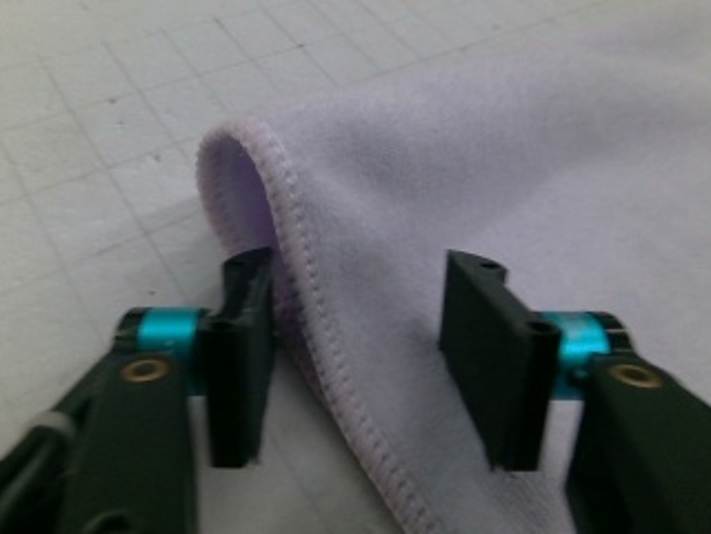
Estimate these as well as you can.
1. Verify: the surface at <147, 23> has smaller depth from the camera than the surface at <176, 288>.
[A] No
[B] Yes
[A] No
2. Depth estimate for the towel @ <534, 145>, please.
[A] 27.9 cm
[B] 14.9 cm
[B] 14.9 cm
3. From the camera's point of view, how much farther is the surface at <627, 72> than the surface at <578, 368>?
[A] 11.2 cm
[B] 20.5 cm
[A] 11.2 cm
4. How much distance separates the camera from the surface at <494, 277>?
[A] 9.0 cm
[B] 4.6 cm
[A] 9.0 cm
